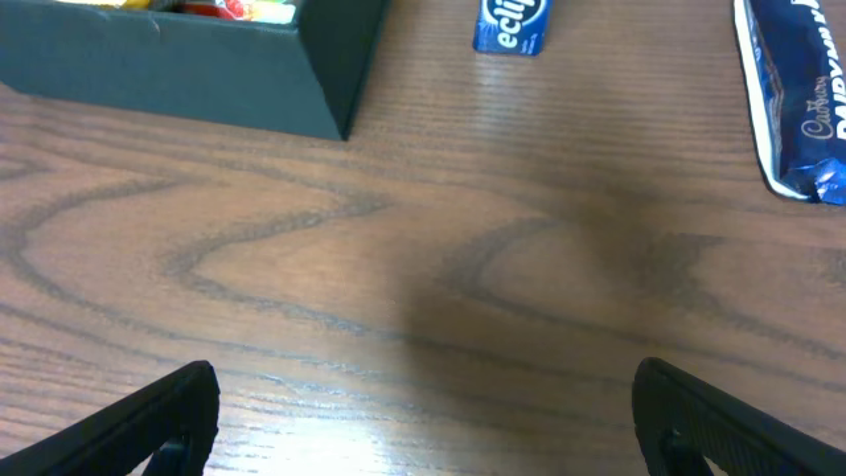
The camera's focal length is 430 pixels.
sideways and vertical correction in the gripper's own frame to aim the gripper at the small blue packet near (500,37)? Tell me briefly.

Move the gripper 4.3cm right and 7.3cm up.

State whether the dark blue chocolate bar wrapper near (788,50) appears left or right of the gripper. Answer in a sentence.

For the dark blue chocolate bar wrapper near (788,50), it's right.

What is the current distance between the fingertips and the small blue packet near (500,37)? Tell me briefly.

Around 20.4cm to the small blue packet near (500,37).

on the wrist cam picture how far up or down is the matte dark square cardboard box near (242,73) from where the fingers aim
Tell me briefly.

That's 5.8cm up, gripper frame.

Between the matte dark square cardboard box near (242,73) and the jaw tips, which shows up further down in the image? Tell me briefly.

The jaw tips are further down in the image.

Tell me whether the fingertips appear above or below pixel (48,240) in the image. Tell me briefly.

In the image, the fingertips are below pixel (48,240).

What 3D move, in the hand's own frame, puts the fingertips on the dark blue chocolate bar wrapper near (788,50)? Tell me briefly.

Go 18.3cm right, 6.7cm up and 16.1cm forward.

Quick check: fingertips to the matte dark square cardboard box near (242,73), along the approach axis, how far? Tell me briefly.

13.1cm forward.

